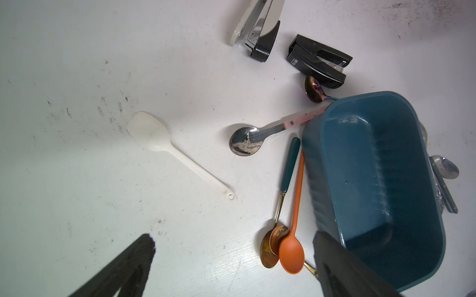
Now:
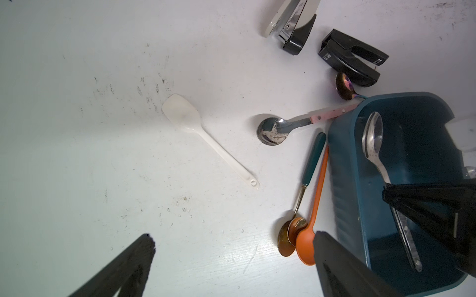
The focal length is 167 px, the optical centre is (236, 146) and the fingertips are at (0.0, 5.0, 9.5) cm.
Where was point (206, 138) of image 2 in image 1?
[177, 155]
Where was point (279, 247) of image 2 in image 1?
[262, 259]
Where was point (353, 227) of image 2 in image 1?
[332, 229]
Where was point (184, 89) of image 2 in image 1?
[150, 105]
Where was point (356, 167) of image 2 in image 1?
[329, 171]
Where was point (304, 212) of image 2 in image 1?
[285, 219]
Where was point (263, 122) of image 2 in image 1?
[235, 133]
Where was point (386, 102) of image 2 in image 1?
[354, 103]
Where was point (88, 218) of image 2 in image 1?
[51, 257]
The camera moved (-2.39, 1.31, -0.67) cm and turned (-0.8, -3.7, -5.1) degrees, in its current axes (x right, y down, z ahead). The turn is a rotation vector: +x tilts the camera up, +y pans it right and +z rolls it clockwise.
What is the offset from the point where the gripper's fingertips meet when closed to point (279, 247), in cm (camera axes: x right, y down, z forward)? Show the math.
Same point in image 1: (262, 259)
Lens distortion: small
Corrected for the turn = (262, 259) rotated by (0.8, 3.7, 5.1) degrees = (263, 259)
Parallax in x = 263 - 279 = -16 px
Pixels from centre = 263 - 236 = 27 px
Depth = (focal length * move right - pixels from centre * move ahead) / parallax = (167 * (-2.39) - 27 * (-0.67)) / (-16) = (-399.13 - (-18.09)) / (-16) = -381.04 / (-16) = 23.8 cm
Right of the camera: about 6.2 cm
Down from the camera: about 13.5 cm
Offset = (right, down, depth) - fingertips = (6.2, 13.5, 23.8) - (0.0, 5.0, 9.5) = (6.2, 8.5, 14.3) cm
Between the fingers? no
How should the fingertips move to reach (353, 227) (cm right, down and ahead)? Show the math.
Same point in image 1: (332, 229)
Lens distortion: small
Corrected for the turn = (332, 229) rotated by (0.8, 3.7, 5.1) degrees = (338, 238)
Parallax in x = 338 - 353 = -15 px
Pixels from centre = 338 - 236 = 102 px
Depth = (focal length * move right - pixels from centre * move ahead) / parallax = (167 * (-2.39) - 102 * (-0.67)) / (-15) = (-399.13 - (-68.34)) / (-15) = -330.79 / (-15) = 22.1 cm
Right of the camera: about 15.6 cm
Down from the camera: about 10.1 cm
Offset = (right, down, depth) - fingertips = (15.6, 10.1, 22.1) - (0.0, 5.0, 9.5) = (15.6, 5.1, 12.6) cm
Between the fingers? no
